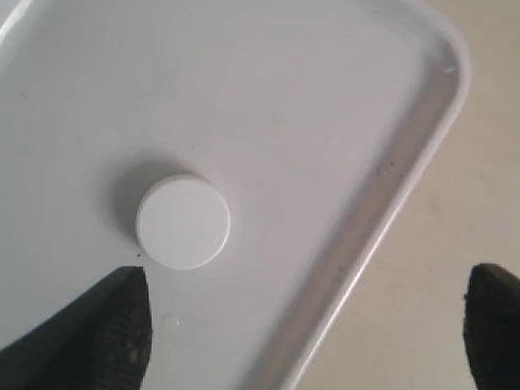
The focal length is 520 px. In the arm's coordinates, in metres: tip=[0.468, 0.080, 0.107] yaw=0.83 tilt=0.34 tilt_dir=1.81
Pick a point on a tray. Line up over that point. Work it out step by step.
Tray: at (247, 56)
Going straight down, the gripper lands at: (249, 210)
Error right in the image ≈ -0.001 m
Error up in the image ≈ 0.071 m
Image right, in the arm's axes = (cos(yaw), sin(yaw)) = (cos(0.83), sin(0.83)) = (0.675, 0.738)
Image up, in the arm's axes = (-sin(yaw), cos(yaw)) = (-0.738, 0.675)
Move = error right × image right + error up × image up = -0.001 × (0.675, 0.738) + 0.071 × (-0.738, 0.675) = (-0.053, 0.047) m
Target = tip + move = (0.468, 0.080) + (-0.053, 0.047) = (0.415, 0.127) m
Distance to move = √((-0.053)² + 0.047²) = 0.071 m
Lined up to begin with (within 0.02 m)? 0.071 ≥ 0.02, so no
